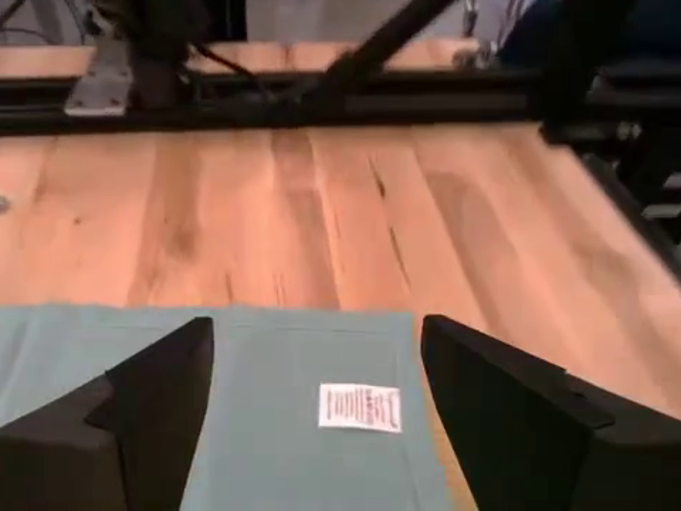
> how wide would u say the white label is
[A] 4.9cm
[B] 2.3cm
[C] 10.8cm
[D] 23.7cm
B
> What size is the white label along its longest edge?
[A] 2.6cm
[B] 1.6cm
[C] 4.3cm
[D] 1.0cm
C
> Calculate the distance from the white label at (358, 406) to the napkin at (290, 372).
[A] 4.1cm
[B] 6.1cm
A
